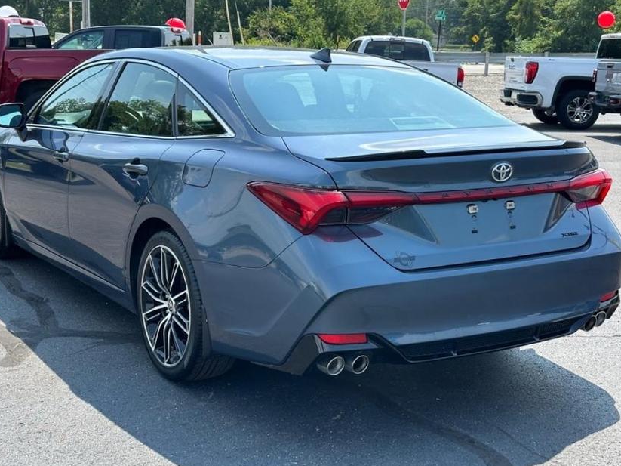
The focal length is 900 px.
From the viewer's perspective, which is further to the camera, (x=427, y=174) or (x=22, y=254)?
(x=22, y=254)

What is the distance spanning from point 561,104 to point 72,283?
13.9 metres

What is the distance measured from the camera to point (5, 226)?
648 centimetres

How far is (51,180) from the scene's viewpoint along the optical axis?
549 cm

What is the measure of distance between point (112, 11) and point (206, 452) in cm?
8023

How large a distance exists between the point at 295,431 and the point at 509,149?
59.7 inches

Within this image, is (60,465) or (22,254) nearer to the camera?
(60,465)

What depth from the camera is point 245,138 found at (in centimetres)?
401

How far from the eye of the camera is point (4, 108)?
6.20m

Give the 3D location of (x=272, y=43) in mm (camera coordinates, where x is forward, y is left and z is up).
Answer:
(42151, 1773, 8901)

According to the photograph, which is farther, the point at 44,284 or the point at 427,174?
the point at 44,284

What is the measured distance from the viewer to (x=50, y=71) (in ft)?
49.2

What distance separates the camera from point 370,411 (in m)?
4.10

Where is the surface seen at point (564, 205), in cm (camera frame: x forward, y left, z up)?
(400, -113, 12)

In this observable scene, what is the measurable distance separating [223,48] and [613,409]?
2.81 metres

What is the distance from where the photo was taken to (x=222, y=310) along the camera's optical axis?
388 cm

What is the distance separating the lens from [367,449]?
12.2 ft

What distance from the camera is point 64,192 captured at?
532 centimetres

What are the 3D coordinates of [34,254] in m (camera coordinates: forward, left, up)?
(6.06, 1.87, -0.15)

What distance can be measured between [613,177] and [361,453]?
9178mm

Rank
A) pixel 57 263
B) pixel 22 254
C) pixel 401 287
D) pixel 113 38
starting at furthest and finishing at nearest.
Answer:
pixel 113 38
pixel 22 254
pixel 57 263
pixel 401 287

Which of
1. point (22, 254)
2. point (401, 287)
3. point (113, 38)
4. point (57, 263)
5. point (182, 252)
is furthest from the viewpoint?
point (113, 38)

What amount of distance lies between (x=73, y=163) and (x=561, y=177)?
278cm
